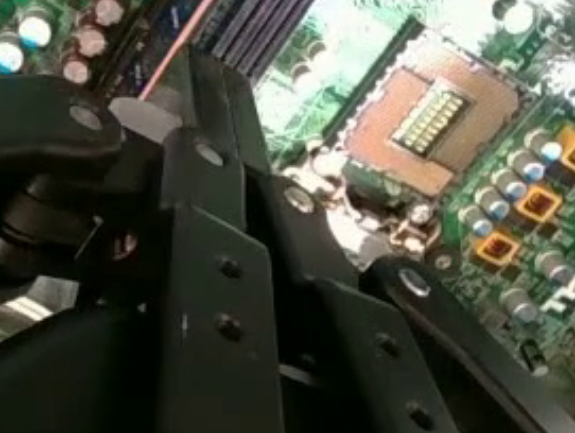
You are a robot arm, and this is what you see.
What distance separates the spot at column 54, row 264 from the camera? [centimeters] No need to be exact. 11
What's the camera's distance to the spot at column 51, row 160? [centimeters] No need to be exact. 10
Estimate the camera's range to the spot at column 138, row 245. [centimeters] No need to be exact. 10
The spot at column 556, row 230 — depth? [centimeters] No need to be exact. 27
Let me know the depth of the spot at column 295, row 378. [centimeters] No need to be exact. 9
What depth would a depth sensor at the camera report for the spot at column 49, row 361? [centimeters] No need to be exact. 8
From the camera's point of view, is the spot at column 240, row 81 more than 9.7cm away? yep
